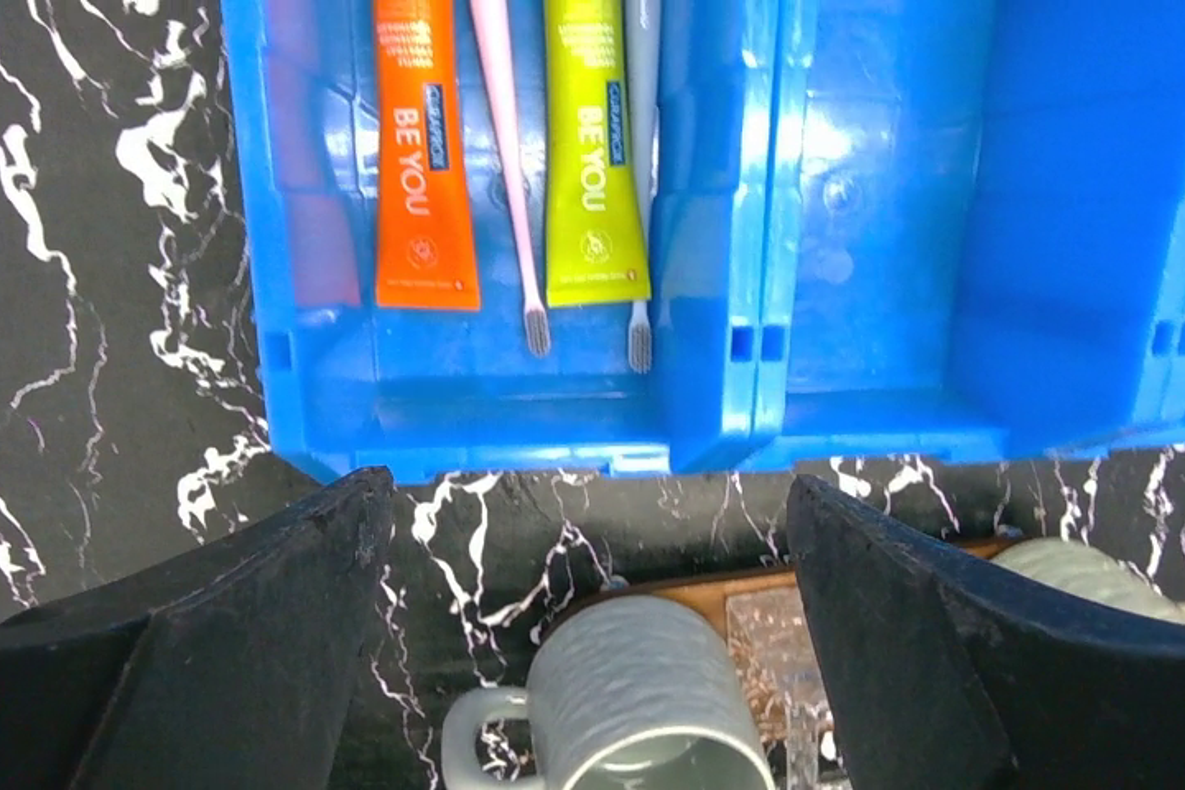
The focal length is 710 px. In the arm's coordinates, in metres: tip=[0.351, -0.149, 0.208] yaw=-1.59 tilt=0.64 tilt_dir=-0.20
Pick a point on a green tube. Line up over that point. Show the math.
Green tube: at (598, 259)
Going straight down, the gripper lands at: (540, 344)
Offset right in the picture ≈ 0.025 m
Offset up in the picture ≈ 0.037 m
Picture right, in the arm's axes = (cos(yaw), sin(yaw)) = (cos(-1.59), sin(-1.59)) = (-0.019, -1.000)
Picture up, in the arm's axes = (-sin(yaw), cos(yaw)) = (1.000, -0.019)
Move = offset right * picture right + offset up * picture up = 0.025 * (-0.019, -1.000) + 0.037 * (1.000, -0.019) = (0.037, -0.026) m
Goal = tip + move = (0.351, -0.149) + (0.037, -0.026) = (0.388, -0.175) m
Length of the move = sqrt(0.037^2 + (-0.026)^2) = 0.045 m
Lined up already (within 0.02 m)? 0.045 >= 0.02, so no
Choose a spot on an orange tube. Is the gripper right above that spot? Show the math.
Orange tube: at (428, 275)
Going straight down, the gripper lands at: (540, 344)
Offset right in the picture ≈ -0.047 m
Offset up in the picture ≈ 0.031 m
Picture right, in the arm's axes = (cos(yaw), sin(yaw)) = (cos(-1.59), sin(-1.59)) = (-0.019, -1.000)
Picture up, in the arm's axes = (-sin(yaw), cos(yaw)) = (1.000, -0.019)
Move = offset right * picture right + offset up * picture up = -0.047 * (-0.019, -1.000) + 0.031 * (1.000, -0.019) = (0.032, 0.046) m
Goal = tip + move = (0.351, -0.149) + (0.032, 0.046) = (0.383, -0.103) m
Length of the move = sqrt(0.032^2 + 0.046^2) = 0.056 m
Lined up (within 0.02 m)? 0.056 >= 0.02, so no
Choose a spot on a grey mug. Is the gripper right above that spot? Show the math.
Grey mug: at (632, 706)
Going straight down, the gripper lands at: (540, 344)
Offset right in the picture ≈ 0.028 m
Offset up in the picture ≈ -0.125 m
Picture right, in the arm's axes = (cos(yaw), sin(yaw)) = (cos(-1.59), sin(-1.59)) = (-0.019, -1.000)
Picture up, in the arm's axes = (-sin(yaw), cos(yaw)) = (1.000, -0.019)
Move = offset right * picture right + offset up * picture up = 0.028 * (-0.019, -1.000) + (-0.125) * (1.000, -0.019) = (-0.126, -0.026) m
Goal = tip + move = (0.351, -0.149) + (-0.126, -0.026) = (0.225, -0.175) m
Length of the move = sqrt((-0.126)^2 + (-0.026)^2) = 0.129 m
Lined up (within 0.02 m)? 0.129 >= 0.02, so no
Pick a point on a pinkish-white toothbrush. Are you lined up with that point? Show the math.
Pinkish-white toothbrush: at (506, 130)
Going straight down, the gripper lands at: (540, 344)
Offset right in the picture ≈ -0.013 m
Offset up in the picture ≈ 0.090 m
Picture right, in the arm's axes = (cos(yaw), sin(yaw)) = (cos(-1.59), sin(-1.59)) = (-0.019, -1.000)
Picture up, in the arm's axes = (-sin(yaw), cos(yaw)) = (1.000, -0.019)
Move = offset right * picture right + offset up * picture up = -0.013 * (-0.019, -1.000) + 0.090 * (1.000, -0.019) = (0.090, 0.011) m
Goal = tip + move = (0.351, -0.149) + (0.090, 0.011) = (0.441, -0.138) m
Length of the move = sqrt(0.090^2 + 0.011^2) = 0.091 m
Lined up (within 0.02 m)? 0.091 >= 0.02, so no
